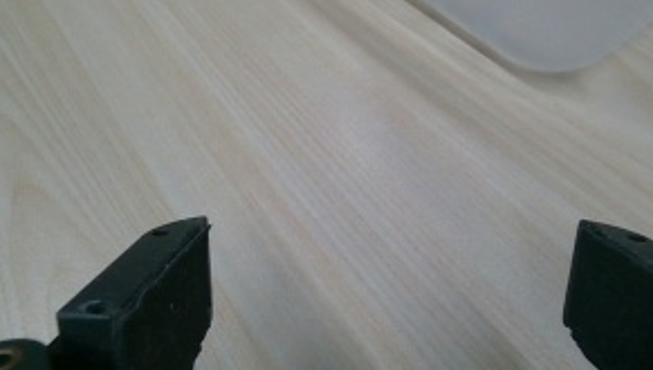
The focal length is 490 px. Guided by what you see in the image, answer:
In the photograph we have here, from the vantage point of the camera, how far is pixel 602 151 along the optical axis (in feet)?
0.48

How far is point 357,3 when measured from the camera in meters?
0.20

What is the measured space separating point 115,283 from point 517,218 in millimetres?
109

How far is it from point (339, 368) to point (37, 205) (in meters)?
0.11

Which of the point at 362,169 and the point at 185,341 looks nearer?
the point at 185,341

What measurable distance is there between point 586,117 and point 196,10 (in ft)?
0.51

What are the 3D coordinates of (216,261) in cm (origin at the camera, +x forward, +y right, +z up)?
(14.1, -3.1, -2.2)

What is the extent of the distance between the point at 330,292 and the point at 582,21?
10.4 centimetres

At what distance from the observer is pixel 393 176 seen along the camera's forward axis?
150 millimetres

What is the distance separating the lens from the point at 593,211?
136 mm

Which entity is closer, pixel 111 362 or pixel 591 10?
pixel 111 362

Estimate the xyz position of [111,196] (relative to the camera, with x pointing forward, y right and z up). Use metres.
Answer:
(0.157, -0.068, -0.004)

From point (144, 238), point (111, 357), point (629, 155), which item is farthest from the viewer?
point (629, 155)

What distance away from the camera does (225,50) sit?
0.19 m

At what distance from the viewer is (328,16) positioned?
19.4 centimetres

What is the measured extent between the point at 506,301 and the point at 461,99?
71 mm

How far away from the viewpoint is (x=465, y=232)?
0.14 metres

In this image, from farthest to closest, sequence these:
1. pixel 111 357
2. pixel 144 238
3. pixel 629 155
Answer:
pixel 629 155
pixel 144 238
pixel 111 357

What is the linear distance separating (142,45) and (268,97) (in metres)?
0.06

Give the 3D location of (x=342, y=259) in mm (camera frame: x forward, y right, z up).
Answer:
(137, 5, -21)

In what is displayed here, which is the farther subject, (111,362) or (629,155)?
(629,155)

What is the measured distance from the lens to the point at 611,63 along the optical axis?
167 millimetres

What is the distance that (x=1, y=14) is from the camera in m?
0.22
